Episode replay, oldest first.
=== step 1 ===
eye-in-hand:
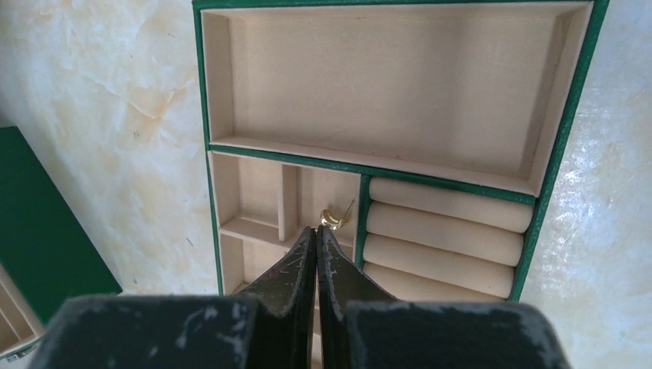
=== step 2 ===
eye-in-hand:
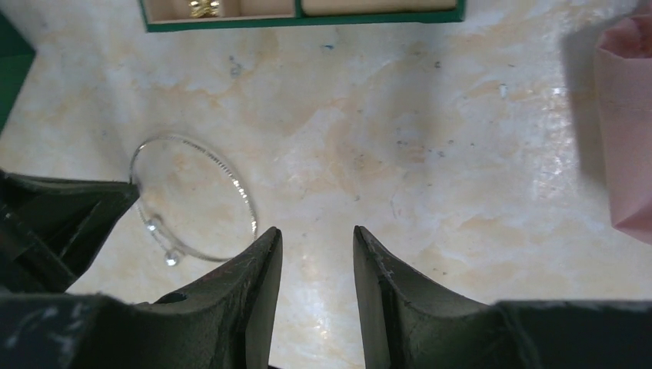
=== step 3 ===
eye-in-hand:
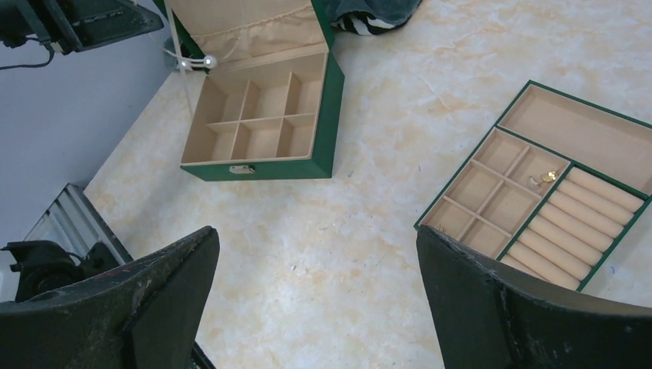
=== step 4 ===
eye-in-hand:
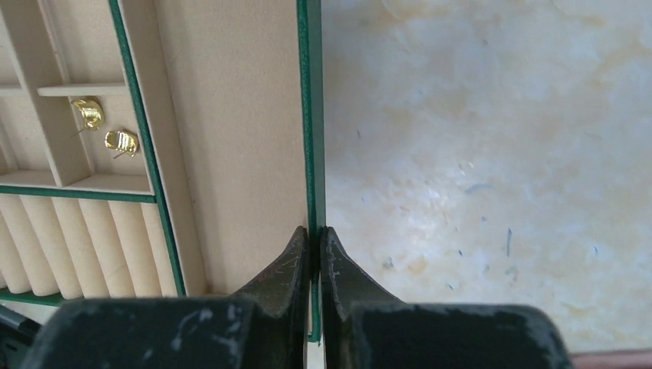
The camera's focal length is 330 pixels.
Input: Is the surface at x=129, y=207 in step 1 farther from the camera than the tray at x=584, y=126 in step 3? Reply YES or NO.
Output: NO
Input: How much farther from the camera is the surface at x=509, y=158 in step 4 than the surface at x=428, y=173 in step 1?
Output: 12.1 cm
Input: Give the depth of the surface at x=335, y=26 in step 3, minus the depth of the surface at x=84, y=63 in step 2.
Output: 33.2 cm
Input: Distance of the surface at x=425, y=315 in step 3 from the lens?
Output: 35.6 cm
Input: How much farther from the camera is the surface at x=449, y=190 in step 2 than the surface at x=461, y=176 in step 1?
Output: 4.4 cm
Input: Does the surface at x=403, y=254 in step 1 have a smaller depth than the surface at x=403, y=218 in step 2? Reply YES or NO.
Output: YES
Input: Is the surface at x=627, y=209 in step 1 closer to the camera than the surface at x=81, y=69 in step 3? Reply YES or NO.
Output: YES
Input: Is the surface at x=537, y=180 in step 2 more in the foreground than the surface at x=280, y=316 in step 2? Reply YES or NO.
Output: YES
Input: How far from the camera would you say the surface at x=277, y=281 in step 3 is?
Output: 43.9 cm
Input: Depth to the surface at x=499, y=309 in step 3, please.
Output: 8.1 cm
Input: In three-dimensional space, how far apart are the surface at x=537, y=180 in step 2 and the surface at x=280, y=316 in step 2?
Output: 21.4 cm
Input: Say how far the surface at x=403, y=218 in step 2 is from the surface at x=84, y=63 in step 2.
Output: 24.0 cm
